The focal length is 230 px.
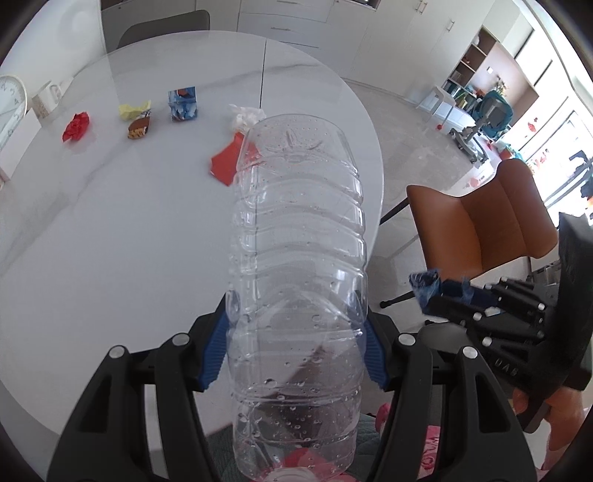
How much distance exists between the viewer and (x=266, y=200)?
10.0 centimetres

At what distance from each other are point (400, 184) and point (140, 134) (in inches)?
60.50

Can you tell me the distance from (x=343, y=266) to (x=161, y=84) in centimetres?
55.2

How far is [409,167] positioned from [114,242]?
6.033 ft

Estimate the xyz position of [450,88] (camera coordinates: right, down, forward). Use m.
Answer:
(1.941, -1.869, 1.800)

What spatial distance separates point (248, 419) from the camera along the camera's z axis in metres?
0.071

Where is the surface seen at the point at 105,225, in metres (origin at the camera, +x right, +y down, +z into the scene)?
(-0.247, -0.021, 0.228)

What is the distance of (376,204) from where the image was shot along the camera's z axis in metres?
0.326

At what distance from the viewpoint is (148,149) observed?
11.24 inches

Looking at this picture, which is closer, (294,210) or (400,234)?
(294,210)

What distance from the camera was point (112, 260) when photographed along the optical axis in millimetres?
215

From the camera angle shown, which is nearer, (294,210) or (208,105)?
(294,210)

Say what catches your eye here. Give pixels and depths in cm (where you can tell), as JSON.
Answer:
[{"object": "white round desk", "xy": [93, 241]}, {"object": "flat red packet", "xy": [226, 163], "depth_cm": 28.3}, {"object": "clear plastic bottle", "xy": [297, 260]}]

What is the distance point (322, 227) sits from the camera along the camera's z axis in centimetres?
9.6

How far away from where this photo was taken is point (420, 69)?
5.340 feet

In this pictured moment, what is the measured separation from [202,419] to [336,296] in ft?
0.706

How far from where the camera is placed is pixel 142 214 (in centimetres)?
24.6

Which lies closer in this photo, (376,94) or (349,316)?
(349,316)
